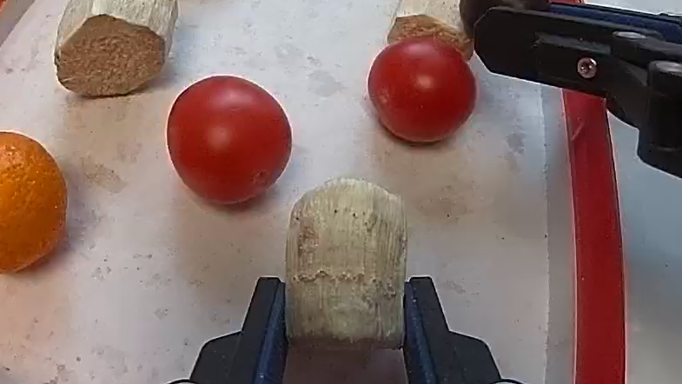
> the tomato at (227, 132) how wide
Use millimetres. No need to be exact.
It's about 30 millimetres across.
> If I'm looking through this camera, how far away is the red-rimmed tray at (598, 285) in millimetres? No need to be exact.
About 130 millimetres from the camera.
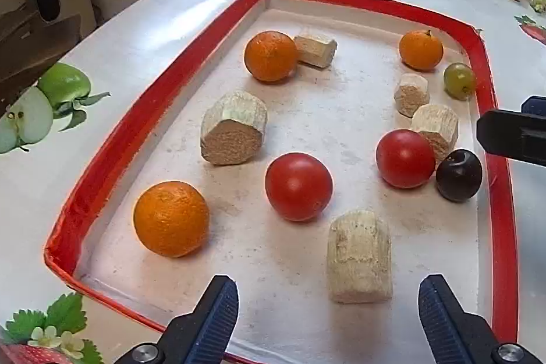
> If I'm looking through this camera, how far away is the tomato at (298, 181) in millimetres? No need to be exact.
About 159 millimetres from the camera.
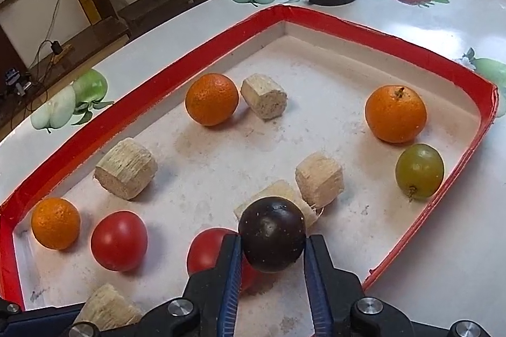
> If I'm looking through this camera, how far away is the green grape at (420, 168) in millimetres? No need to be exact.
About 149 millimetres from the camera.
